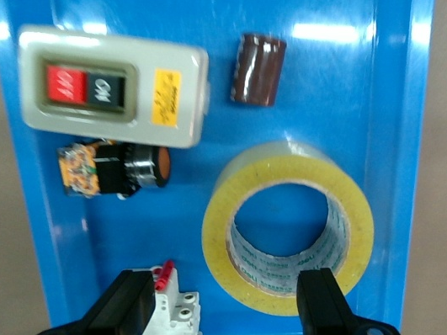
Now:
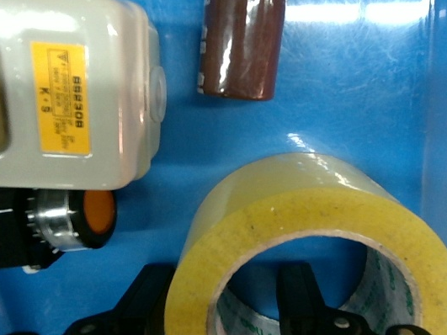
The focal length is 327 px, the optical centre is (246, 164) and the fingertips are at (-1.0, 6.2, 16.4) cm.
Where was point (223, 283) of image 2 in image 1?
[238, 207]
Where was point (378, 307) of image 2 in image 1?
[330, 242]
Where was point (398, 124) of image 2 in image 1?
[351, 128]
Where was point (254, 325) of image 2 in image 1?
[251, 252]
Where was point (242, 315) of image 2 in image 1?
[244, 244]
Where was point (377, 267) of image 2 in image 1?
[332, 217]
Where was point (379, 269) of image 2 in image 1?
[333, 218]
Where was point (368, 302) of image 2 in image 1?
[325, 241]
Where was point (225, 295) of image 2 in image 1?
[235, 225]
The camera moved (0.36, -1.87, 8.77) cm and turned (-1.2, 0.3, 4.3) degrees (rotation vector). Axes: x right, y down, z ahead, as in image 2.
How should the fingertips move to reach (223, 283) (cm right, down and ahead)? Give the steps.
Match in image 1: (238, 207)
Lens distortion: small
With the camera's turn undone = (238, 207) rotated by (1.2, -0.3, -4.3) degrees = (239, 201)
Parallax in y = 201 - 283 = -82 px
Pixels from centre = 201 - 164 = 37 px
Depth = (focal length × move down - pixels from centre × move ahead) / parallax = (327 × (-1.87) - 37 × 8.77) / (-82) = (-611.49 - 324.49) / (-82) = -935.98 / (-82) = 11.4 cm
Right of the camera = (x - centre x) × depth / focal length = (223 - 246) × 11.4 / 327 = -0.8 cm
Down from the camera = (y - centre y) × depth / focal length = (283 - 164) × 11.4 / 327 = 4.1 cm
Offset = (right, down, depth) - fingertips = (-0.8, 4.1, 11.4) - (-1.0, 6.2, 16.4) = (0.2, -2.1, -5.0) cm
Between the fingers? no
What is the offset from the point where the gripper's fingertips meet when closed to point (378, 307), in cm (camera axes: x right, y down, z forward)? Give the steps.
Match in image 1: (330, 242)
Lens distortion: small
With the camera's turn undone = (330, 242) rotated by (1.2, -0.3, -4.3) degrees = (333, 228)
Parallax in y = 228 - 307 = -79 px
Pixels from centre = 228 - 164 = 64 px
Depth = (focal length × move down - pixels from centre × move ahead) / parallax = (327 × (-1.87) - 64 × 8.77) / (-79) = (-611.49 - 561.28) / (-79) = -1172.77 / (-79) = 14.8 cm
Right of the camera = (x - centre x) × depth / focal length = (378 - 246) × 14.8 / 327 = 6.0 cm
Down from the camera = (y - centre y) × depth / focal length = (307 - 164) × 14.8 / 327 = 6.5 cm
Offset = (right, down, depth) - fingertips = (6.0, 6.5, 14.8) - (-1.0, 6.2, 16.4) = (7.0, 0.3, -1.6) cm
Between the fingers? no
